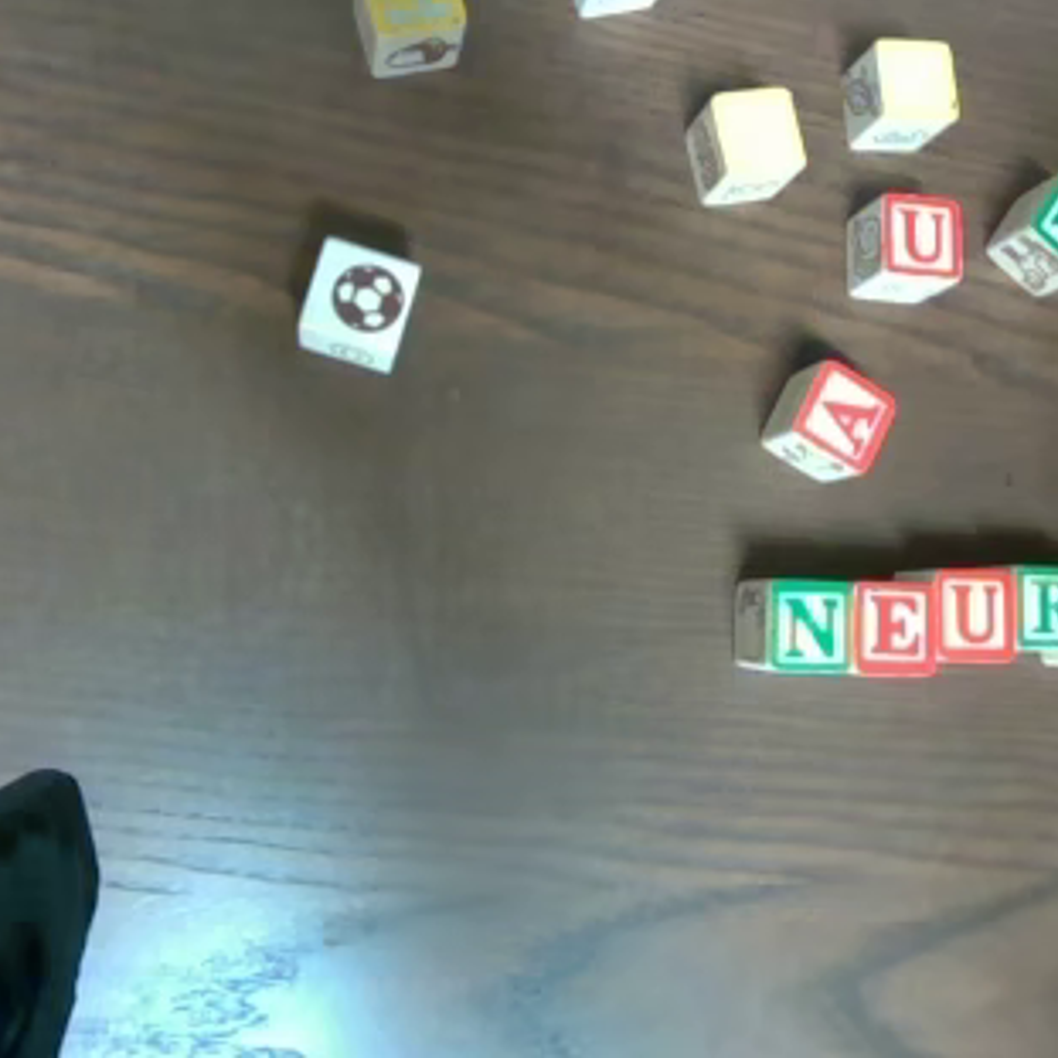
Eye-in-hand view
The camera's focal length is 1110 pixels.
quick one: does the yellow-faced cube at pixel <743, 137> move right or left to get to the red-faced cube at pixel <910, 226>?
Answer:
Right
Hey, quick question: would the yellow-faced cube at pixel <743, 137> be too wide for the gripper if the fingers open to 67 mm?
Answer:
No
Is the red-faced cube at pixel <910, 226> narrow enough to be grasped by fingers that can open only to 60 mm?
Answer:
Yes
